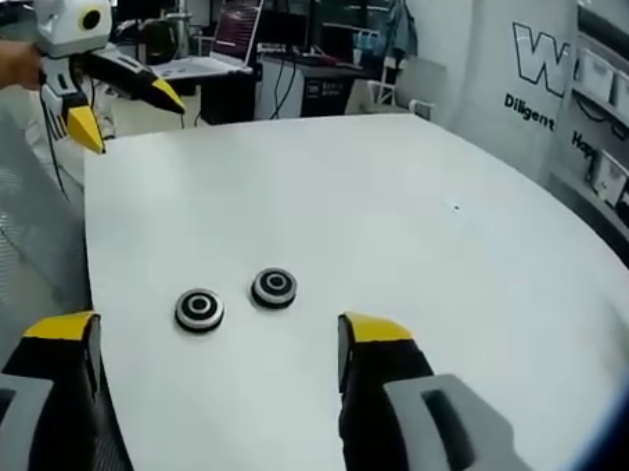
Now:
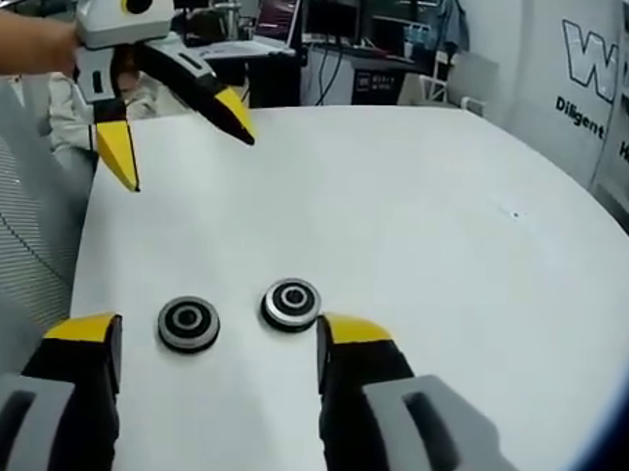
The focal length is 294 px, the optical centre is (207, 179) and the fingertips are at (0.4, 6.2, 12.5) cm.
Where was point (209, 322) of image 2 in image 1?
[216, 306]
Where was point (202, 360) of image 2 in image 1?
[210, 338]
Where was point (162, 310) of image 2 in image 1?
[179, 299]
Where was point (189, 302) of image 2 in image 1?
[199, 293]
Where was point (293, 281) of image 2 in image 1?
[274, 270]
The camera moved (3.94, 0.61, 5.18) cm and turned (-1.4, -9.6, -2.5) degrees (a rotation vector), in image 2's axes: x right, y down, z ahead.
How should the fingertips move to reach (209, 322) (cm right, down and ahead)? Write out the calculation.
Match in image 1: (216, 306)
Lens distortion: small
With the camera's turn undone = (216, 306) rotated by (1.4, 9.6, 2.5) degrees = (260, 301)
Shift in x = 260 - 209 = 51 px
Pixels from centre = 260 - 207 = 53 px
Depth = (focal length × move right - pixels from centre × move ahead) / shift = (294 × 3.94 - 53 × 5.18) / 51 = (1158.36 - 274.54) / 51 = 883.82 / 51 = 17.3 cm
Right of the camera ≈ 0.1 cm
Down from the camera ≈ 9.1 cm
Offset = (right, down, depth) - fingertips = (0.1, 9.1, 17.3) - (0.4, 6.2, 12.5) = (-0.3, 2.9, 4.8) cm
Is that point where the fingertips would close? no
